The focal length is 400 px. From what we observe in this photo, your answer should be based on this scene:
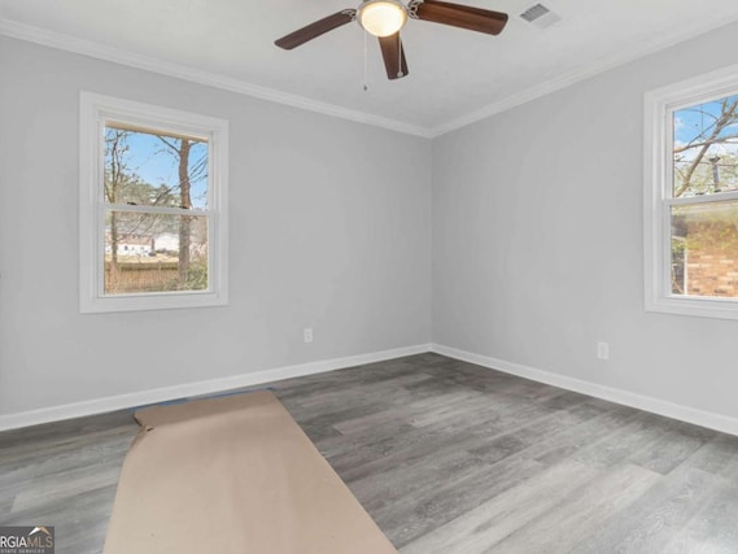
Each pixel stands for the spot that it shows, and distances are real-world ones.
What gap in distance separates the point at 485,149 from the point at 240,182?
2391 mm

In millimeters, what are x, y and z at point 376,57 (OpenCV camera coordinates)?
(62, -1652, 3049)

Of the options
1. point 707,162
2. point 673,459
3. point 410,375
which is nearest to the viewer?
point 673,459

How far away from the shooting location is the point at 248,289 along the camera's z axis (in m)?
3.62

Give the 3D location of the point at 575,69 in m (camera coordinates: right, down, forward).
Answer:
(1.64, -1.65, 3.15)

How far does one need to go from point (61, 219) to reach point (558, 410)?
3752 mm

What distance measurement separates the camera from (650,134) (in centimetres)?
277

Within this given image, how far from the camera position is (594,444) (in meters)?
2.36

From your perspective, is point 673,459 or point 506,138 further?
point 506,138

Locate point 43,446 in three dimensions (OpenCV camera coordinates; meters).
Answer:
(-1.91, 1.00, 2.47)

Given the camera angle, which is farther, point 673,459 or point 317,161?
point 317,161

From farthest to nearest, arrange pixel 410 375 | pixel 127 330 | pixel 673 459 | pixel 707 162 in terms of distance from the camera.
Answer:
1. pixel 410 375
2. pixel 127 330
3. pixel 707 162
4. pixel 673 459

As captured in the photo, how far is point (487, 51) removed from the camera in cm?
291

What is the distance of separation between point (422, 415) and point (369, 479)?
0.90 m

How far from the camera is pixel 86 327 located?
2.98 m

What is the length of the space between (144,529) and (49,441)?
1.36 m

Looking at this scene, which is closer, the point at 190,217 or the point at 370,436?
the point at 370,436

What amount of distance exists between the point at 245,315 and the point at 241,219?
2.75ft

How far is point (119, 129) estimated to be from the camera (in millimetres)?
3155

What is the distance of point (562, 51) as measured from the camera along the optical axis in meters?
2.89

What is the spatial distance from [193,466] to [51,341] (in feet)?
5.02

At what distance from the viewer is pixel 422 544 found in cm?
156

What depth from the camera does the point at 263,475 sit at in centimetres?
207
